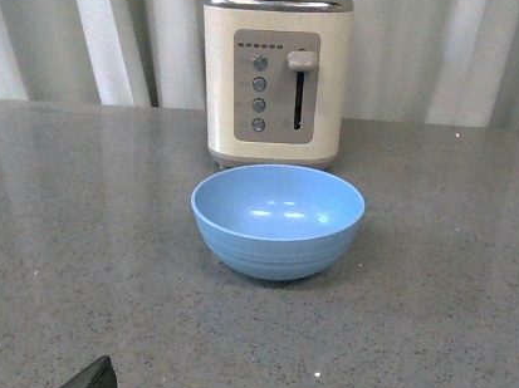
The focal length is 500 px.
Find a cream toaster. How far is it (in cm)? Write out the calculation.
Pixel: (275, 35)
Edges: (207, 73), (345, 75)
Apparent size = √((345 - 207)² + (75 - 73)²) = 138 px
Real size ≈ 14.1 cm
Distance = focal length × real size / apparent size = 500 × 14.1 / 138 = 51.1 cm
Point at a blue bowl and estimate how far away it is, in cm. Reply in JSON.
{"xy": [275, 221], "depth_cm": 44.5}
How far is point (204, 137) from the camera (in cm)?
68.1
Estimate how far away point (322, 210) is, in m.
0.436
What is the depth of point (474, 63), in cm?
71.9
